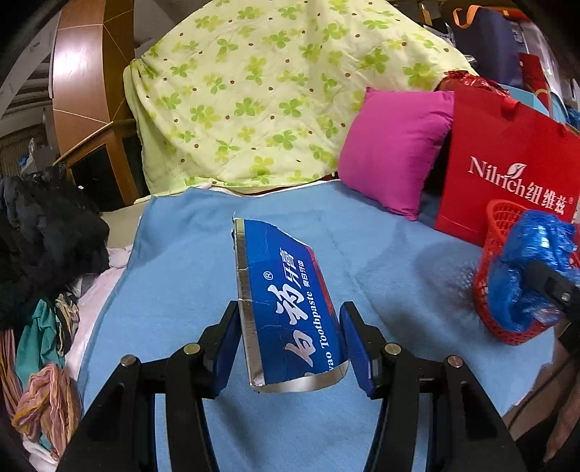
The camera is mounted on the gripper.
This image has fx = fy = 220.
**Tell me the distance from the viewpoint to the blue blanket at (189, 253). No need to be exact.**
around 19 in

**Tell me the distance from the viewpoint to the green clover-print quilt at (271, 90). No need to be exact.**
around 31 in

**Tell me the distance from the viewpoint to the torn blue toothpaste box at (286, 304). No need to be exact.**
around 4 in

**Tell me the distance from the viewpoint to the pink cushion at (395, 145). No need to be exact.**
around 18 in

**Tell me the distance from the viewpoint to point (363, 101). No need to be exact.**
around 26 in

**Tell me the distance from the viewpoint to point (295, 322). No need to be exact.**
around 4 in

